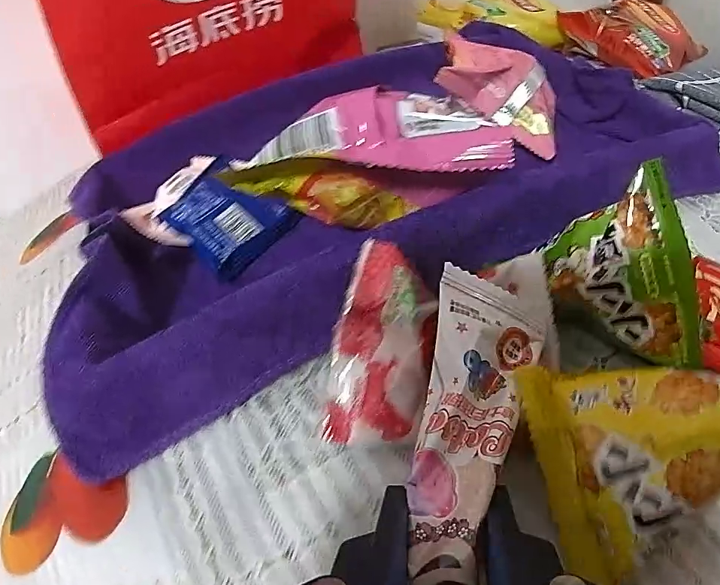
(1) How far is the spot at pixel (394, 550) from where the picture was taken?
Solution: About 8.4 cm.
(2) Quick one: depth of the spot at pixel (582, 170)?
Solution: About 18.0 cm.
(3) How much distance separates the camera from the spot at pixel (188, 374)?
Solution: About 14.7 cm.
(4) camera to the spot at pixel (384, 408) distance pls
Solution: About 13.3 cm.
